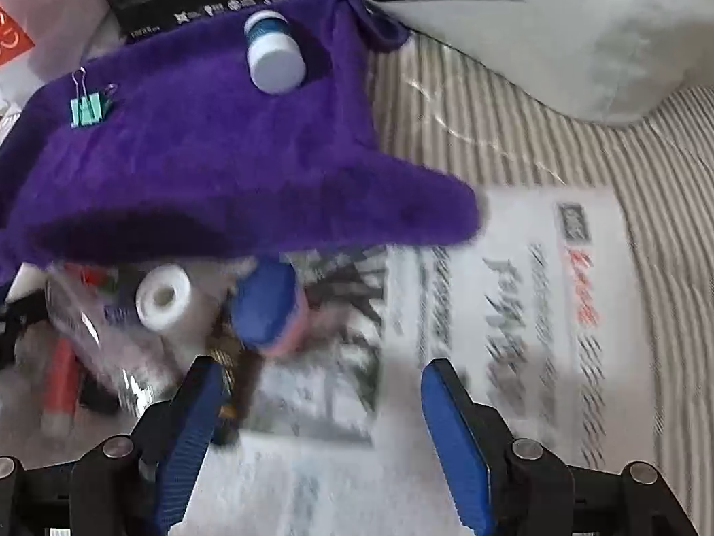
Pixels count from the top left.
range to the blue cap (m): 0.155
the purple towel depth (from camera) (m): 0.248
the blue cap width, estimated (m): 0.024
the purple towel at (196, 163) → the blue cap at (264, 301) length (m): 0.133
